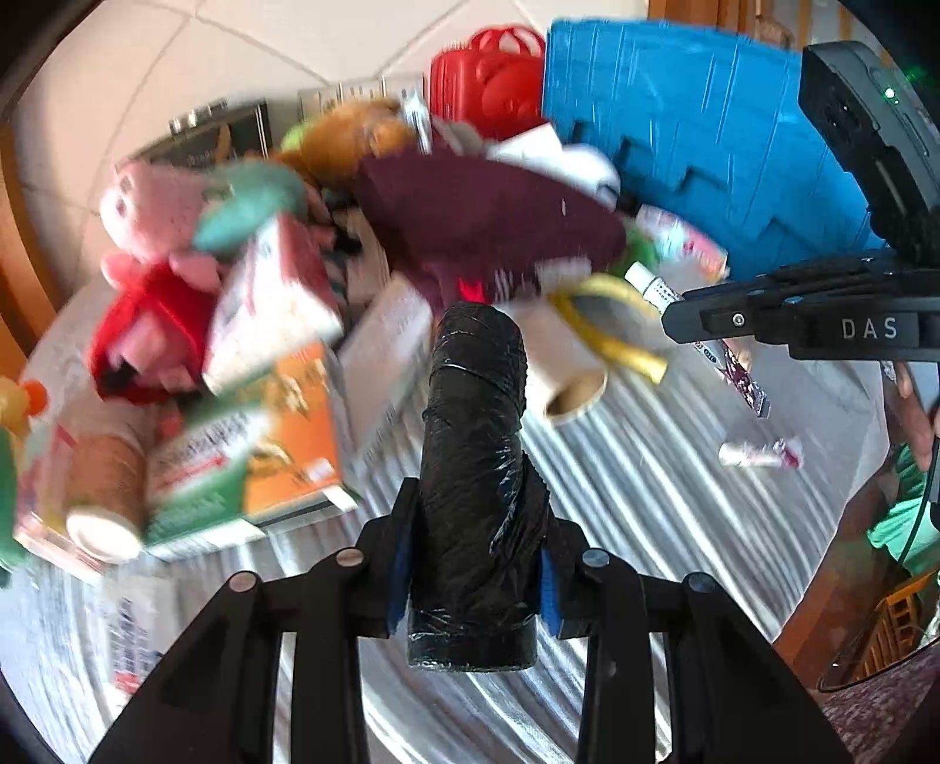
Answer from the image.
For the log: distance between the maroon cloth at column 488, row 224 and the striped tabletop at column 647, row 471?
About 20.4 centimetres
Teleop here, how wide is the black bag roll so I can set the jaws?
About 4.0 centimetres
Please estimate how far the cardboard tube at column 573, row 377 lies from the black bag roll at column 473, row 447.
About 10.4 centimetres
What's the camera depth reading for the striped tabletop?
About 19.8 centimetres
